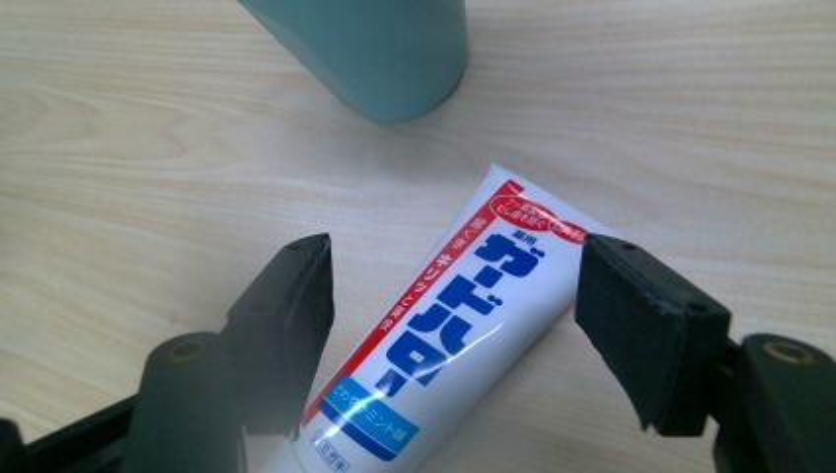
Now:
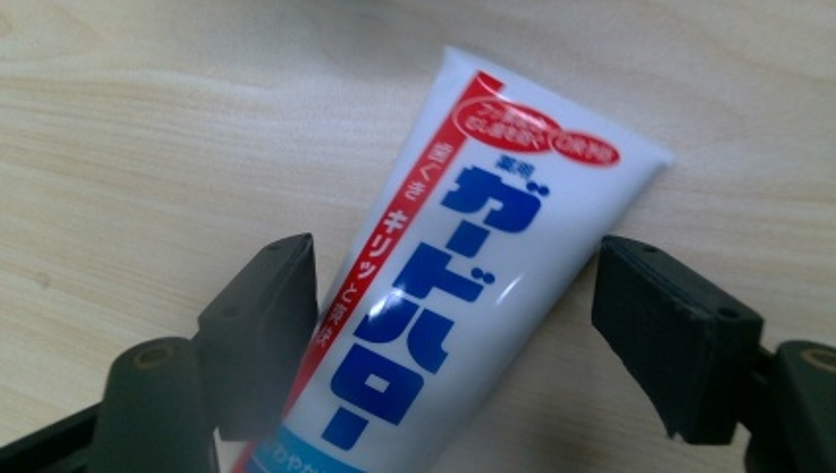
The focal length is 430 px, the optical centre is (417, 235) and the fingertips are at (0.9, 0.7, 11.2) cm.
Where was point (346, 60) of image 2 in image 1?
[406, 172]
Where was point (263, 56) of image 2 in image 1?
[350, 169]
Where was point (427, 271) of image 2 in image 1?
[459, 292]
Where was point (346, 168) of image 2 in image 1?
[403, 239]
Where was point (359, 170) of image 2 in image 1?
[412, 240]
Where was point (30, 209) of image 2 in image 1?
[173, 267]
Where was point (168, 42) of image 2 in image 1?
[288, 160]
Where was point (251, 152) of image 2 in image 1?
[337, 228]
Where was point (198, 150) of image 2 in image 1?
[299, 227]
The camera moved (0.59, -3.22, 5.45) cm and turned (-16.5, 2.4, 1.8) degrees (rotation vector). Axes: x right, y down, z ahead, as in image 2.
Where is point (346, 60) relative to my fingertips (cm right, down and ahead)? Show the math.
Same point in image 1: (406, 172)
Lens distortion: small
With the camera's turn undone = (406, 172) rotated by (16.5, -2.4, -1.8) degrees = (382, 36)
Disparity in x = 382 - 346 = 36 px
Pixels from centre = 382 - 417 = -35 px
Depth = (focal length · move right - pixels from centre · move ahead) / disparity = (430 · 0.59 - (-35) · 5.45) / 36 = (253.7 - (-190.75)) / 36 = 444.45 / 36 = 12.3 cm
Right of the camera = (x - centre x) · depth / focal length = (346 - 417) · 12.3 / 430 = -2.0 cm
Down from the camera = (y - centre y) · depth / focal length = (60 - 235) · 12.3 / 430 = -5.0 cm
From the fingertips = (right, down, depth) - fingertips = (-2.0, -5.0, 12.3) - (0.9, 0.7, 11.2) = (-2.9, -5.7, 1.1) cm
Is that point where the fingertips would close? no
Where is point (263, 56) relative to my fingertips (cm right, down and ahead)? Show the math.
Same point in image 1: (350, 169)
Lens distortion: small
With the camera's turn undone = (350, 169) rotated by (16.5, -2.4, -1.8) degrees = (320, 34)
Disparity in x = 320 - 263 = 57 px
Pixels from centre = 320 - 417 = -97 px
Depth = (focal length · move right - pixels from centre · move ahead) / disparity = (430 · 0.59 - (-97) · 5.45) / 57 = (253.7 - (-528.65)) / 57 = 782.35 / 57 = 13.7 cm
Right of the camera = (x - centre x) · depth / focal length = (263 - 417) · 13.7 / 430 = -4.9 cm
Down from the camera = (y - centre y) · depth / focal length = (56 - 235) · 13.7 / 430 = -5.7 cm
From the fingertips = (right, down, depth) - fingertips = (-4.9, -5.7, 13.7) - (0.9, 0.7, 11.2) = (-5.8, -6.4, 2.5) cm
Is that point where the fingertips would close? no
